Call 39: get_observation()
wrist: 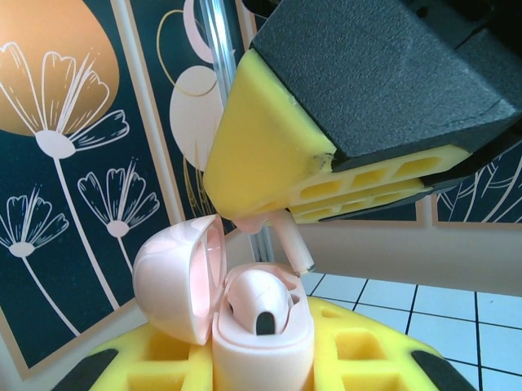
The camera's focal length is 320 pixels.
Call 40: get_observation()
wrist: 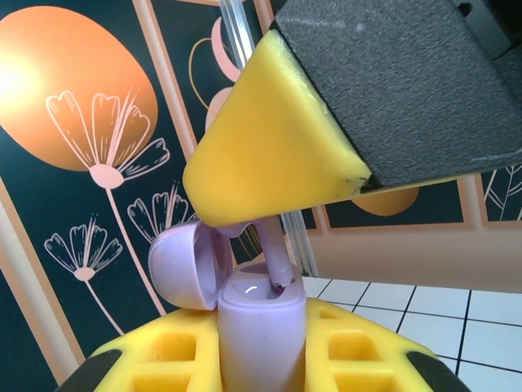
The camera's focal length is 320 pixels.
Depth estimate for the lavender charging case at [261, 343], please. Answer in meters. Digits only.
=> 0.065
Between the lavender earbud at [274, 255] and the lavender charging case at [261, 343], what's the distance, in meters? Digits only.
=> 0.020
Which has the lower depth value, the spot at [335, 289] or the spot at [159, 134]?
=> spot at [159, 134]
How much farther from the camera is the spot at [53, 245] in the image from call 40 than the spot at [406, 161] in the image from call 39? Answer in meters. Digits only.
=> 0.402
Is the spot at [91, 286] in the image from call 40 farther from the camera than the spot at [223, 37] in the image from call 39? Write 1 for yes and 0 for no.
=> 0
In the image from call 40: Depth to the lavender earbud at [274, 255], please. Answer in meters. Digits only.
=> 0.078
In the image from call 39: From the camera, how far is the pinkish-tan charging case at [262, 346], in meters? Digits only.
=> 0.064
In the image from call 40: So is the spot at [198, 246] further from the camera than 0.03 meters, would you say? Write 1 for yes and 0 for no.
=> 1
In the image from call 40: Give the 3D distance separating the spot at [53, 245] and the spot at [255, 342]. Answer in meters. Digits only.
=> 0.508
